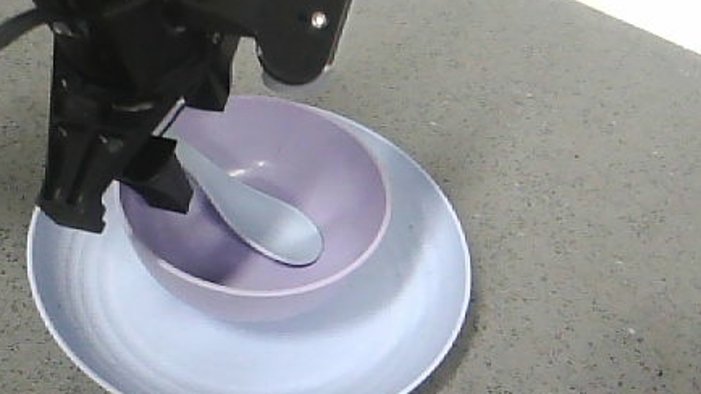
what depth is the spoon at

43.2 cm from the camera.

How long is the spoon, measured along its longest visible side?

My estimate is 7.6 cm.

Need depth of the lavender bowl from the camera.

Approximately 44.7 cm.

